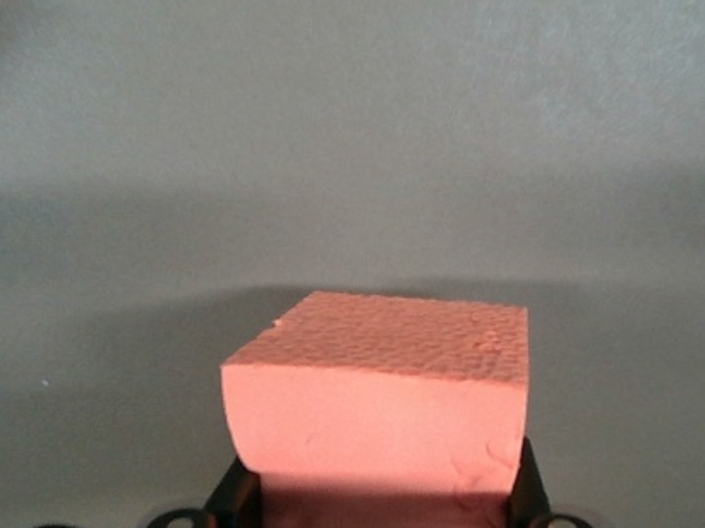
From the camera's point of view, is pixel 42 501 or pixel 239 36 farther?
pixel 42 501

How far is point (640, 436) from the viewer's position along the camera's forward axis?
0.247 metres

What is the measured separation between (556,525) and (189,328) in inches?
5.99

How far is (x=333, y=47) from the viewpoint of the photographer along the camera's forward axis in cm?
21.6

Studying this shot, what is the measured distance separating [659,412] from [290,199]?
6.29 inches

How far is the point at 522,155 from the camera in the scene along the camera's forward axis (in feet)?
0.736

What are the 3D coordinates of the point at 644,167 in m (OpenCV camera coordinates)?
(0.104, -0.035, 0.226)

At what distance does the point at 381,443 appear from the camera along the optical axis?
0.130m

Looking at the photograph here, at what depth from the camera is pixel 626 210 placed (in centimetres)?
22.9

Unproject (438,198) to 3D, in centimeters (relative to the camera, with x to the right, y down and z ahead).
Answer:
(3.0, -2.3, 22.7)

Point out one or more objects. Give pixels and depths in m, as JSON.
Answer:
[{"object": "orange block", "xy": [378, 412], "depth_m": 0.129}]

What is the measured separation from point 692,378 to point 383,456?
0.167m

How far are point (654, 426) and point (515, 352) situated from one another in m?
0.133

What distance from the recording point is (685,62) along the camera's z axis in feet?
0.718

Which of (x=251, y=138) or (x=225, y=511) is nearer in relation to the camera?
(x=225, y=511)

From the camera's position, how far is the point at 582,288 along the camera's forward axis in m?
0.234

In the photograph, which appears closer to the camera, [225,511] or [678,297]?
[225,511]

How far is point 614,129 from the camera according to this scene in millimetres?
223
